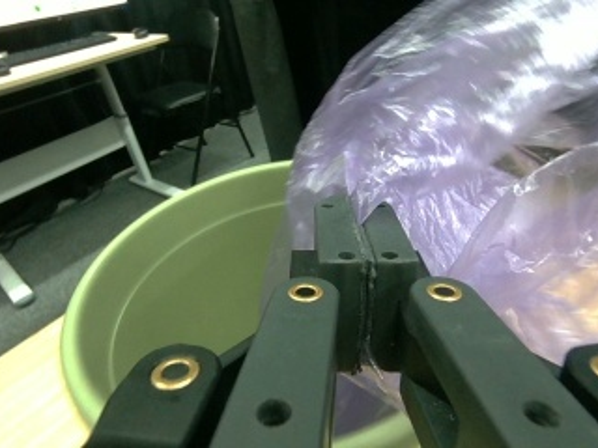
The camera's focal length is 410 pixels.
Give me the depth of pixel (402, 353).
The camera is 8.1 centimetres from pixel (402, 353).

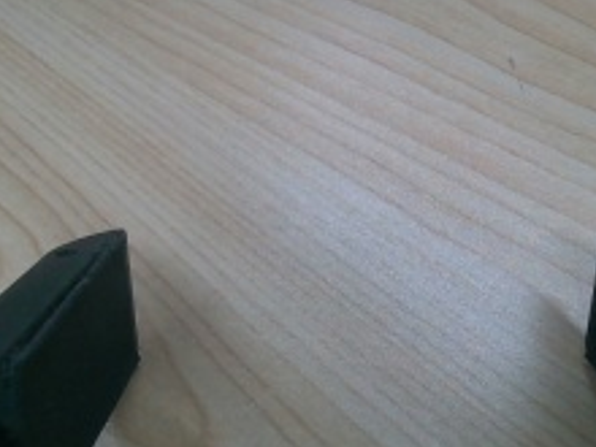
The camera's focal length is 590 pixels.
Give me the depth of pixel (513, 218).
The camera is 11.5 centimetres from pixel (513, 218).

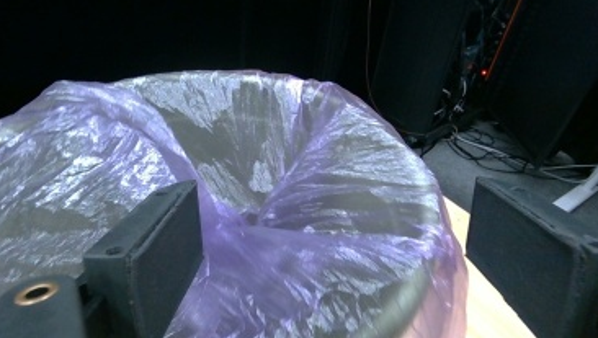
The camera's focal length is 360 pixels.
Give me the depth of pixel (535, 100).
The camera is 155.0 centimetres from pixel (535, 100).

